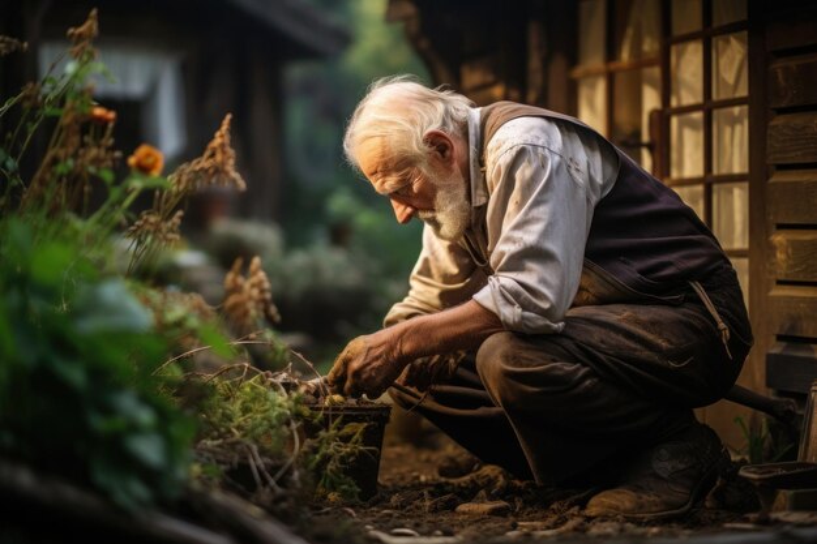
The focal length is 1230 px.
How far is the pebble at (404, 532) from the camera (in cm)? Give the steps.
Edge pixels: (389, 532), (420, 534)
Physical size ≈ 9.1 cm
Size in pixels = √((420 − 389)² + (534 − 532)²) = 31 px
Distance = focal length × physical size / size in pixels = 1230 × 9.1 / 31 = 361.1 cm
